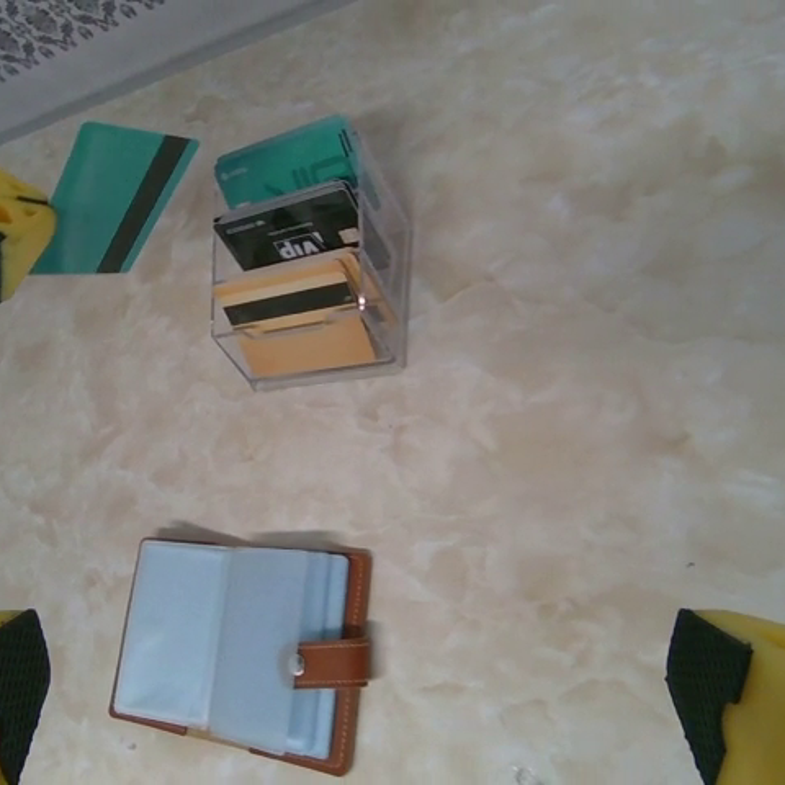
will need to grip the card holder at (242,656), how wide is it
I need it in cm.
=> My estimate is 10.0 cm.
